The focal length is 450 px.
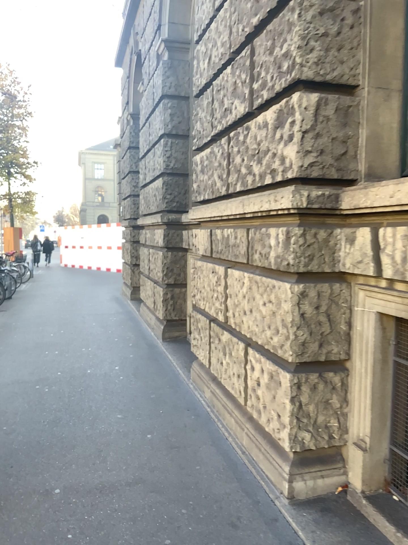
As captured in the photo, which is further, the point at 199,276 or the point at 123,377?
the point at 123,377

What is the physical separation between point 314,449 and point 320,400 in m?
0.29

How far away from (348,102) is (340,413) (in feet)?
5.70

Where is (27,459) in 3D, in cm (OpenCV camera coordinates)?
(-121, 133, 312)

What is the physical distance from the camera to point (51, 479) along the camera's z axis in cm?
288

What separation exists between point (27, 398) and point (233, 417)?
205cm

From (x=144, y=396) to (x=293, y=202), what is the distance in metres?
2.53

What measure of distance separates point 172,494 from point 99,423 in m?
1.19

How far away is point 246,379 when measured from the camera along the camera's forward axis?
314cm

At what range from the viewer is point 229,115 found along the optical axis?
134 inches

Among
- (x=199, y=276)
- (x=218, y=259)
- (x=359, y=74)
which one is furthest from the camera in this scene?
(x=199, y=276)

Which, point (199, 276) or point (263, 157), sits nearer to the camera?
point (263, 157)

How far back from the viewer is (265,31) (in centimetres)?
277

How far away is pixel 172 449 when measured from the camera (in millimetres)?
3252

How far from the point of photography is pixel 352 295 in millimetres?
2533

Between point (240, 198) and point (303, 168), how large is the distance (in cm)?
76

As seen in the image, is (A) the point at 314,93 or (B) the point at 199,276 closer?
(A) the point at 314,93

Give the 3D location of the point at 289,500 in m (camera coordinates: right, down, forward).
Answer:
(0.48, 1.31, 2.56)

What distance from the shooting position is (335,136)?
248 cm

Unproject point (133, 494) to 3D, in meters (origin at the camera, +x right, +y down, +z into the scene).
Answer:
(-0.41, 1.36, 2.71)

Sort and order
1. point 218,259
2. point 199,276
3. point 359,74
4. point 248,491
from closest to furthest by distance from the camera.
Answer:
point 359,74 → point 248,491 → point 218,259 → point 199,276

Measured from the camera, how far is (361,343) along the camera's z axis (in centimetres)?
247

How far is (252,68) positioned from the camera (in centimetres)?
296
